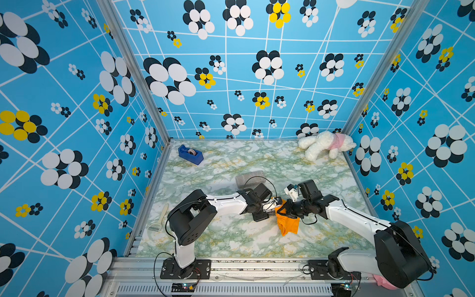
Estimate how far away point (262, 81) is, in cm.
96.2
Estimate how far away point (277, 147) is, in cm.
119.1
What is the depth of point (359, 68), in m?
0.898
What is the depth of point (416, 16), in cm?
70.7
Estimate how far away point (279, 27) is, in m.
0.783
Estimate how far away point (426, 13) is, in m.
0.686
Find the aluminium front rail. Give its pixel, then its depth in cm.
(134, 277), 74.8 cm
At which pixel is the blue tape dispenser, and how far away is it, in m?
(195, 157), 1.064 m
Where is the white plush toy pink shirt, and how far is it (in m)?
(334, 142), 1.076 m
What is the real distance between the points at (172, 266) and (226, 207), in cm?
43.0
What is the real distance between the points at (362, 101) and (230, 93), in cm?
73.4
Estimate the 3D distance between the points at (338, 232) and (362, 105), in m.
0.698
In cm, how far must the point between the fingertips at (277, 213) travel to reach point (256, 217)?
10.6
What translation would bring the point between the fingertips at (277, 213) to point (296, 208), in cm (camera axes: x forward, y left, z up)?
-9.0, -6.2, 4.8
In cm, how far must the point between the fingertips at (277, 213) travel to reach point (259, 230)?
11.9
